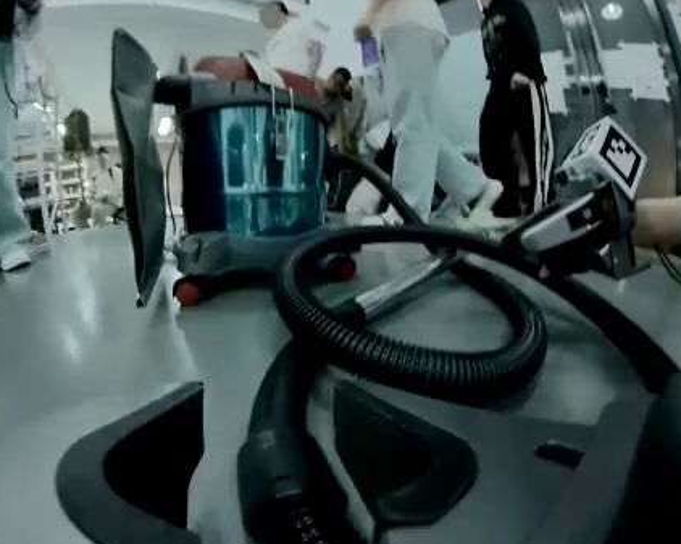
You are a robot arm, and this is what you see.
[request] How far away does the dark upright panel seen at (136, 163) sit from the point where this was shot? I need it in cm. Number only.
[reply] 21.6
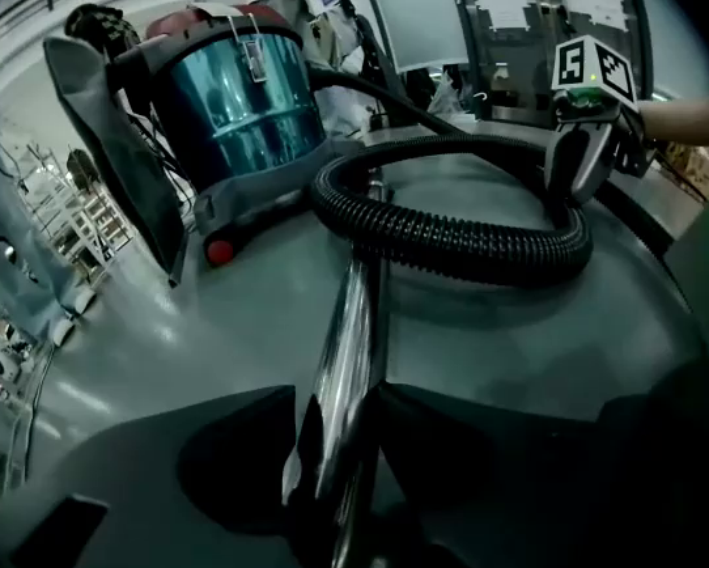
[request] How far away does the surface at (174, 152) sit from the point where this was shot? I need it in cm. Number only.
[reply] 21.4
